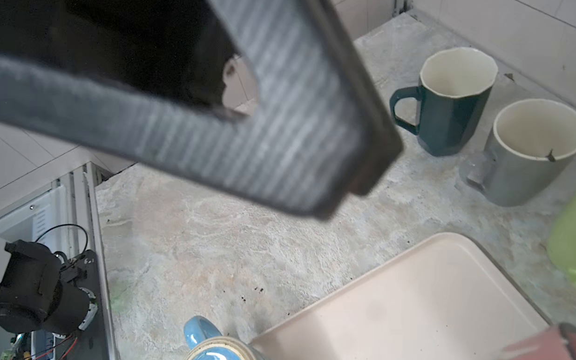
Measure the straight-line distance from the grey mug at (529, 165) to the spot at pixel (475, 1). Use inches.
15 inches.

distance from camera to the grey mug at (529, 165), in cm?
33 centimeters.

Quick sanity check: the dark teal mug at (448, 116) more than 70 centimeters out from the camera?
No.

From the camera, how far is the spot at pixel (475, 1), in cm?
59 centimeters.

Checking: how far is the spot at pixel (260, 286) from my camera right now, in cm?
41 centimeters.

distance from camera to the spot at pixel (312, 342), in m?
0.35 meters.

